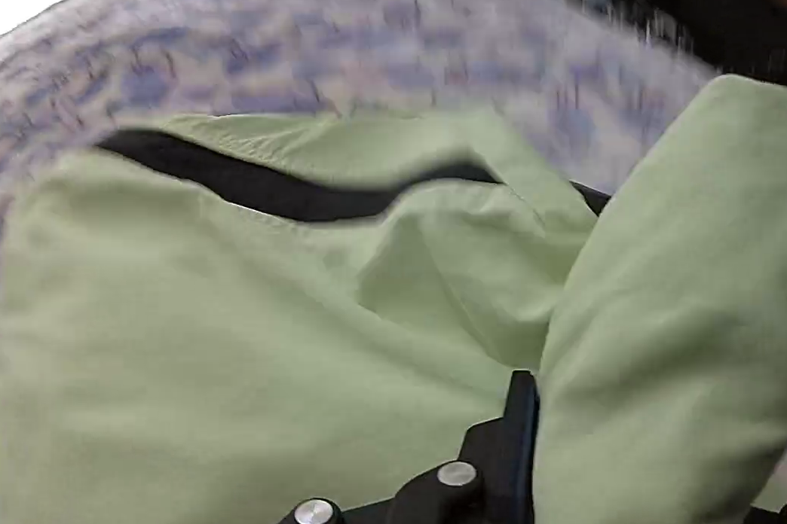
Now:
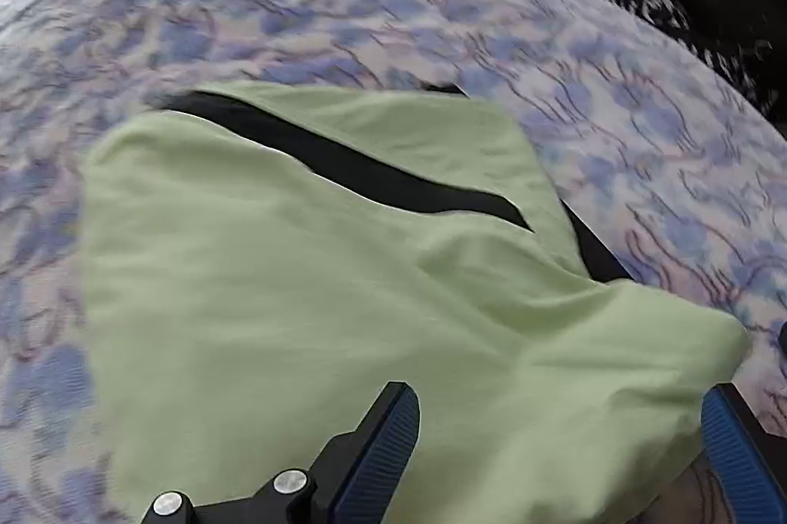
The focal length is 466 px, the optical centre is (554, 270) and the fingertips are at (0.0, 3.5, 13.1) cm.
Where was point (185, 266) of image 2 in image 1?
[68, 332]
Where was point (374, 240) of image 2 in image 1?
[296, 278]
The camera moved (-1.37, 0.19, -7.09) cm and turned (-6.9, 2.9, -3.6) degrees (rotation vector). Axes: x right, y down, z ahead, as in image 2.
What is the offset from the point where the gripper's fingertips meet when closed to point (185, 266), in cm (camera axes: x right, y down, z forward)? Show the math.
In image 1: (68, 332)
Lens distortion: too large to triangulate
Depth by eye ≈ 15.5 cm
Right of the camera ≈ -16.0 cm
Down from the camera ≈ -0.2 cm
Offset = (right, down, depth) − fingertips = (-16.0, -0.2, 15.5) − (0.0, 3.5, 13.1) = (-16.0, -3.7, 2.4) cm
Between the fingers? no
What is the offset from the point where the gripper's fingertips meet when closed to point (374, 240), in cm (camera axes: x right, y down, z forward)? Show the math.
In image 1: (296, 278)
Lens distortion: too large to triangulate
Depth by eye ≈ 20.8 cm
Right of the camera ≈ -8.5 cm
Down from the camera ≈ -1.4 cm
Offset = (right, down, depth) − fingertips = (-8.5, -1.4, 20.8) − (0.0, 3.5, 13.1) = (-8.5, -4.9, 7.7) cm
Between the fingers? no
